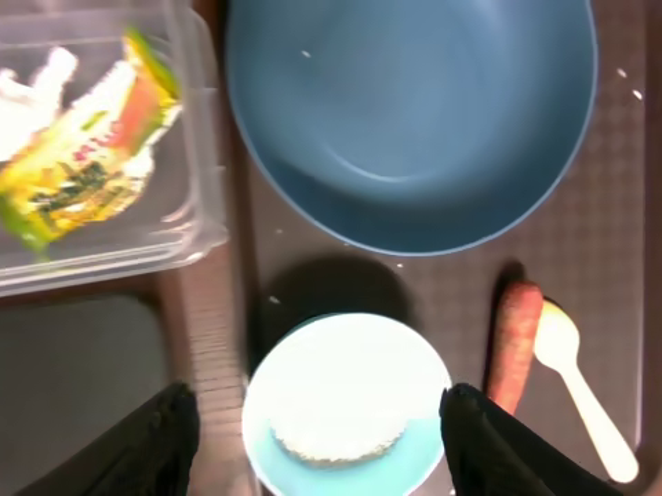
| further back: the white bowl @ (349, 401) or the yellow-green wrapper @ (80, 152) | white bowl |
| distance camera to point (131, 423) (millimeters) | 74 |
| relative depth point (206, 226) wrt point (119, 466) (millimeters) | 205 |
